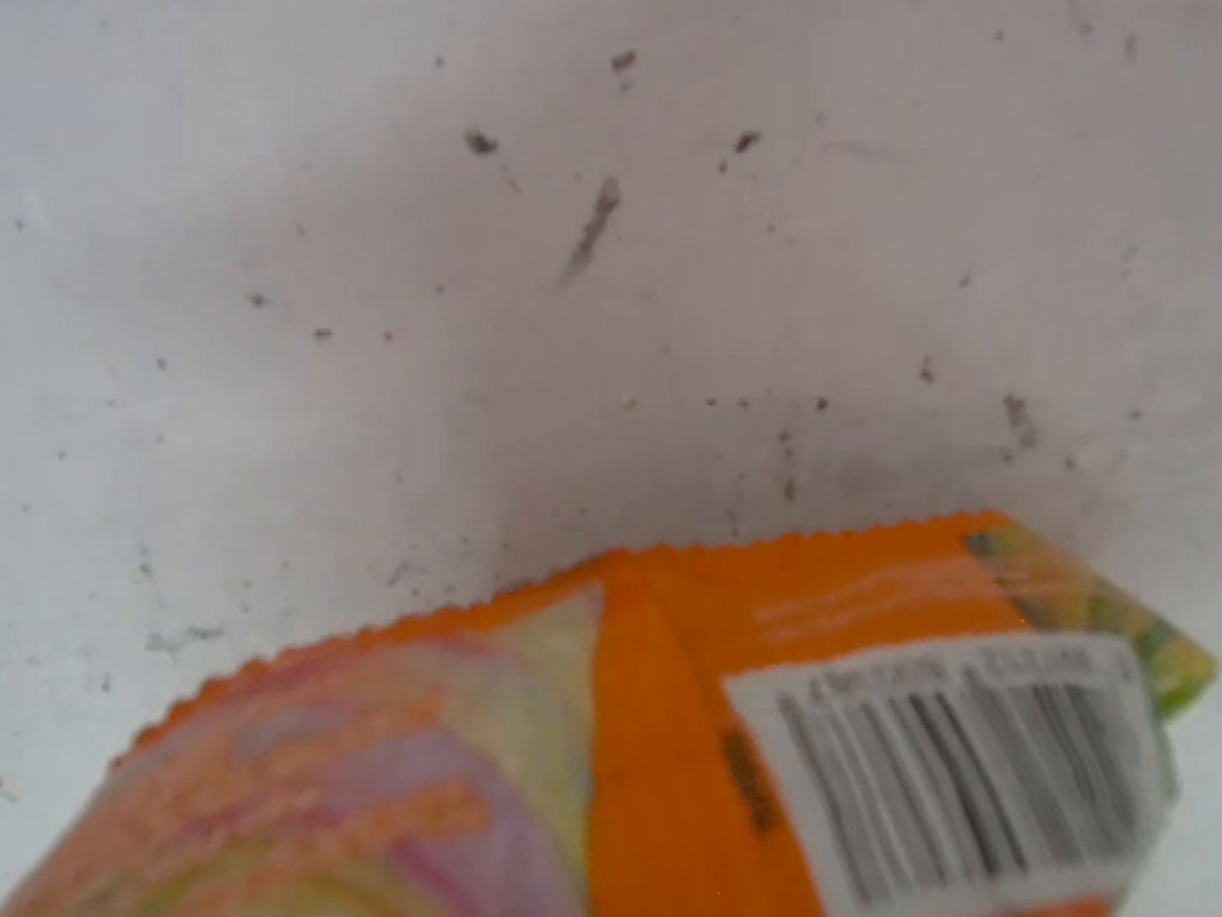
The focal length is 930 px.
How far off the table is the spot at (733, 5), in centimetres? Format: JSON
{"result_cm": 0.0}

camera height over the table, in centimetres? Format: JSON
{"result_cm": 10.1}

